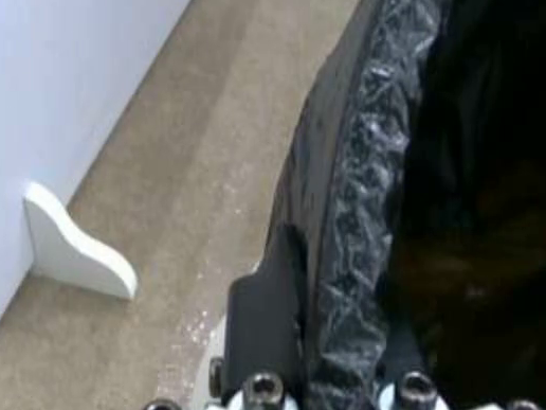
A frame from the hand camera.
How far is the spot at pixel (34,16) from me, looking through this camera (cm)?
~60.7 cm
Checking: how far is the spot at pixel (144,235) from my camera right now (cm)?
~76.5 cm
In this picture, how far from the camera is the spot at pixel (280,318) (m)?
~0.107 m
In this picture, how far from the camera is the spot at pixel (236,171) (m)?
~0.880 m
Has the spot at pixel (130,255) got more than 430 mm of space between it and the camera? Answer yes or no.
yes
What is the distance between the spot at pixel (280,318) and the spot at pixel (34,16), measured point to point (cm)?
~59.9 cm
